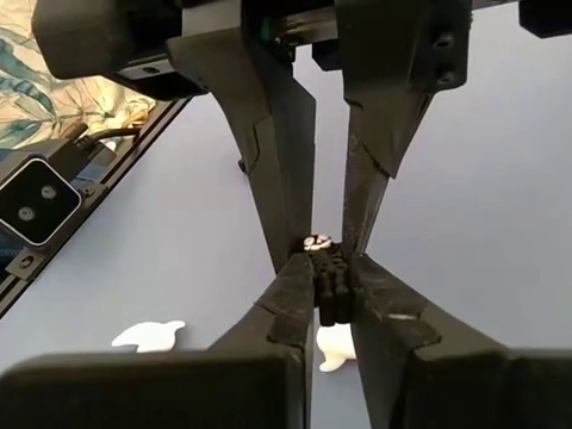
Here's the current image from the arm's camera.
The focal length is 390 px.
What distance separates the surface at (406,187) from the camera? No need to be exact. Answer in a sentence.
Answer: The distance between the camera and the surface at (406,187) comes out to 21 cm.
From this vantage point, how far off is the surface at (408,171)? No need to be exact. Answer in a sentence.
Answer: Seen from the camera, the surface at (408,171) lies at a depth of 22 cm.
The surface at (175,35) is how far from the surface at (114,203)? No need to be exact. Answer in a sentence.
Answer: The distance of the surface at (114,203) from the surface at (175,35) is about 17 cm.
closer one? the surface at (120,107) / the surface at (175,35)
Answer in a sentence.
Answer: Of the surface at (120,107) and the surface at (175,35), the shallower in depth is the surface at (175,35).
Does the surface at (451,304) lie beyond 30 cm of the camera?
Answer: no
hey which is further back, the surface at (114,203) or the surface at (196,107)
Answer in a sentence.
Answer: Of the pair the surface at (114,203) and the surface at (196,107), the one farther out is the surface at (196,107).
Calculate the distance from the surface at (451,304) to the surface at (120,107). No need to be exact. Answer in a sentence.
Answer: From the surface at (451,304) to the surface at (120,107) it is 179 cm.
